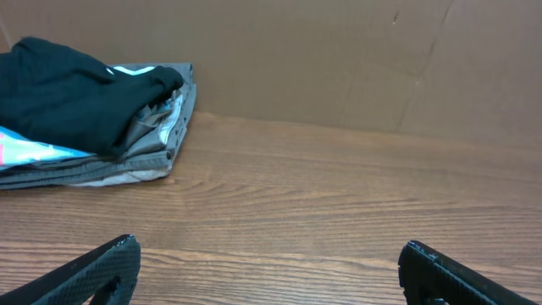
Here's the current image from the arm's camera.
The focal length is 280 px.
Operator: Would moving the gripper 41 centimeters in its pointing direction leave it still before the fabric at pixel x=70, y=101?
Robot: No
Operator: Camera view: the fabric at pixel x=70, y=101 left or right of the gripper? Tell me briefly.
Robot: To bring the tool in line with the fabric at pixel x=70, y=101, nudge it left.
